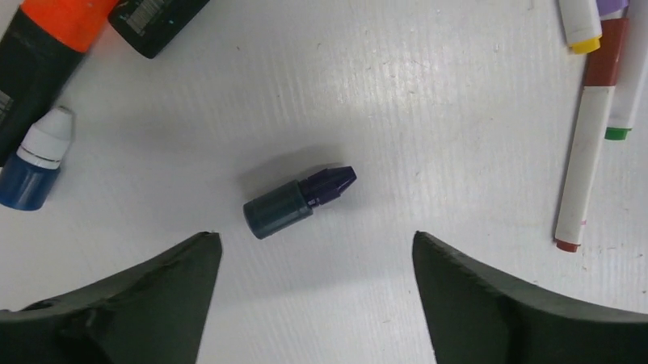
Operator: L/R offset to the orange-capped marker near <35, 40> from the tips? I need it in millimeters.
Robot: left: 114 millimeters
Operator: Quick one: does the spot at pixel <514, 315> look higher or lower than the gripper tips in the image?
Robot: lower
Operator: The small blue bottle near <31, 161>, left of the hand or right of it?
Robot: left
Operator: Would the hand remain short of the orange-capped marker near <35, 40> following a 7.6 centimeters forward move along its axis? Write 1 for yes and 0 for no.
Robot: 0
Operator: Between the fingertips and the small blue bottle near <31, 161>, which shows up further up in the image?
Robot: the small blue bottle near <31, 161>
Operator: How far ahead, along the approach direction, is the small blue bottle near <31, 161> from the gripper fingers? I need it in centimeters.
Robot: 3.0 centimeters
